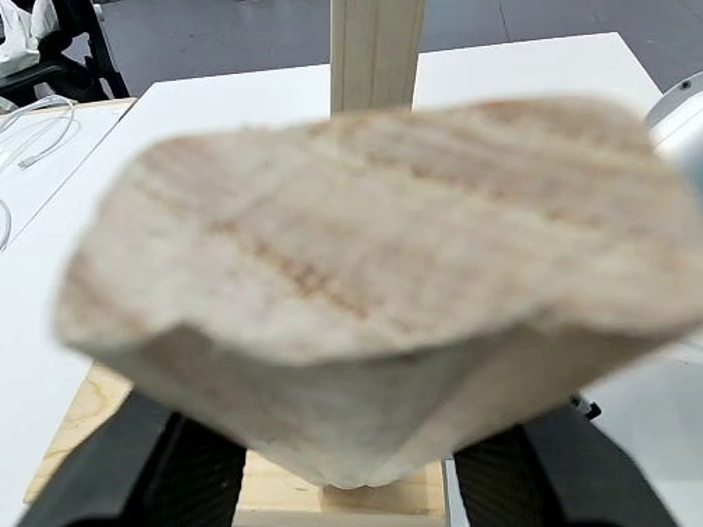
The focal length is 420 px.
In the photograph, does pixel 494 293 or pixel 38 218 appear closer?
pixel 494 293

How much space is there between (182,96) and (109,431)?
69.4cm

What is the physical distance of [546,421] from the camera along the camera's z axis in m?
0.06

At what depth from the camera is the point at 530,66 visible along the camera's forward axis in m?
0.57

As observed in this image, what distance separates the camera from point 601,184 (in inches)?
1.66

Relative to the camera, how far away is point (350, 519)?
197 mm

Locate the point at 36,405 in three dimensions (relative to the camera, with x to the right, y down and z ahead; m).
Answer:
(-0.233, 0.105, 0.300)

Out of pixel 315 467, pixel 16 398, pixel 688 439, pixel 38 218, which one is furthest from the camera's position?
pixel 38 218

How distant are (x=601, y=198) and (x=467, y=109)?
17mm

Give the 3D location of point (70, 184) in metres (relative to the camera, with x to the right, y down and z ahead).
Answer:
(-0.344, -0.095, 0.526)

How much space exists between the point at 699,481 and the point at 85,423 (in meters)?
0.35

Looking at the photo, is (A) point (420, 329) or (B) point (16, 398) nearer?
(A) point (420, 329)

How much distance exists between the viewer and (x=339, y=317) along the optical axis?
0.128 feet

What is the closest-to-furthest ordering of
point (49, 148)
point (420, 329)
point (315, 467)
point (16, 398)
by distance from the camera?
point (420, 329)
point (315, 467)
point (16, 398)
point (49, 148)

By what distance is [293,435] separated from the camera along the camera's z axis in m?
0.06

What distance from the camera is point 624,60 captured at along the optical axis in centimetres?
54.8

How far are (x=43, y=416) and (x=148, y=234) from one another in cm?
33.8

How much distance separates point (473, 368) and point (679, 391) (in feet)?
0.92

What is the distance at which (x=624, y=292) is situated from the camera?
0.123 ft

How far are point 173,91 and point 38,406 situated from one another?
53.2 centimetres

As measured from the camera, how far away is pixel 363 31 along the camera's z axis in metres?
0.10

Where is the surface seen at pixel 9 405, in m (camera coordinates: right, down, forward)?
(-0.257, 0.106, 0.304)
